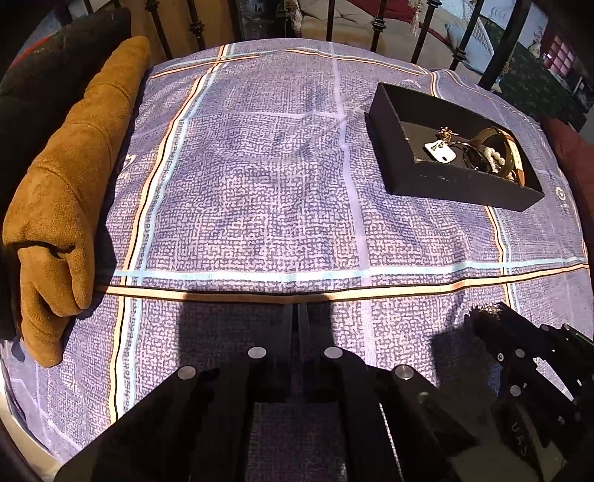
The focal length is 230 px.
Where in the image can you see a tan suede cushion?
(62,185)

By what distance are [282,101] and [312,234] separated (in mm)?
147

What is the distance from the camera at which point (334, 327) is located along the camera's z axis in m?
0.12

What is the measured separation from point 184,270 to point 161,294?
0.87 inches

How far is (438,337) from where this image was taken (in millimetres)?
119

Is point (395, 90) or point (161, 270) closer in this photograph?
point (161, 270)

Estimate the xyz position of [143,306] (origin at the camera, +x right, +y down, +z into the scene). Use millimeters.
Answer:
(-99, 36, 120)

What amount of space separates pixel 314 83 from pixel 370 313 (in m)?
0.23

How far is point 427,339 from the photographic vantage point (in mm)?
118

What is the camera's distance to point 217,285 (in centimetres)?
12.7

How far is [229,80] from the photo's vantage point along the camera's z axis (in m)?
0.20

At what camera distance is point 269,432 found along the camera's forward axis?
0.313 feet

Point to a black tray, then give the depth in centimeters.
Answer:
(445, 182), 13.6 centimeters

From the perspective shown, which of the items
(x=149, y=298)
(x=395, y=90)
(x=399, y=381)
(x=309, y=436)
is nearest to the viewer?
(x=399, y=381)

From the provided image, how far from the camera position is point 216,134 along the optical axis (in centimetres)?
17.3

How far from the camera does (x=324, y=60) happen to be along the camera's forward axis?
0.22m

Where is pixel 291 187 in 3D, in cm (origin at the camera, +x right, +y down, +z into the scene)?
(-0.4, -4.3, 15.1)

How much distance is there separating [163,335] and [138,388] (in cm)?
4.4

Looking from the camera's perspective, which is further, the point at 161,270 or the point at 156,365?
the point at 161,270
